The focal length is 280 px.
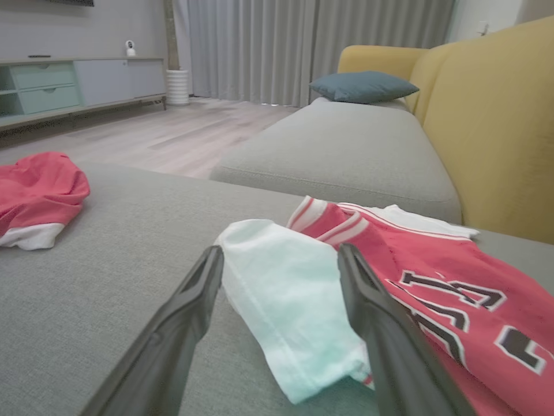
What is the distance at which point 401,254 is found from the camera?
10.20 inches

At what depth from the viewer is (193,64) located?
3903mm

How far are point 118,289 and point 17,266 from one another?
113 mm

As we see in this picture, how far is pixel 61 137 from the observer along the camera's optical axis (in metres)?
2.00

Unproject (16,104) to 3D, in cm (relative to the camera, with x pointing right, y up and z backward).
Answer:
(-165.0, 65.8, -179.1)

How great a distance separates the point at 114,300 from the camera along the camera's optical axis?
219mm

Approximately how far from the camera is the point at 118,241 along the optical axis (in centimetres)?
28.9

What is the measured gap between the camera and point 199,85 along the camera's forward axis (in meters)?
3.99

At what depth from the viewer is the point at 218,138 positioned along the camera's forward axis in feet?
7.07

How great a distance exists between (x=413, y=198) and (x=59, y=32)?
2.93 meters

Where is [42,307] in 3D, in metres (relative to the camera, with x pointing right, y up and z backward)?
(-0.184, -0.078, -0.212)

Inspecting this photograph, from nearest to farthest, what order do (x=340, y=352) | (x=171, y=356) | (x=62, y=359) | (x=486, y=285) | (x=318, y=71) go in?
(x=171, y=356) < (x=340, y=352) < (x=62, y=359) < (x=486, y=285) < (x=318, y=71)

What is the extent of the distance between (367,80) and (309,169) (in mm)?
1240

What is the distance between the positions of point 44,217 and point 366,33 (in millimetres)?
3669

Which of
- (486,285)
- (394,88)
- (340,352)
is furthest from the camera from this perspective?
(394,88)

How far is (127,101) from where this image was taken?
258.5 cm

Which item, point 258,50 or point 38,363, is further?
point 258,50

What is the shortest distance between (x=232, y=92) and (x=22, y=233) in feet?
13.00

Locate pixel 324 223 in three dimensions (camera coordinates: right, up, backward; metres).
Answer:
(0.043, -0.014, -0.260)

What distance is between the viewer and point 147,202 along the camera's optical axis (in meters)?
0.37

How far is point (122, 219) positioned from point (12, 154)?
1.96m

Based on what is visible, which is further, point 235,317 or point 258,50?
point 258,50

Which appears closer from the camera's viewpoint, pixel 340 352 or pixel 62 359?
pixel 340 352
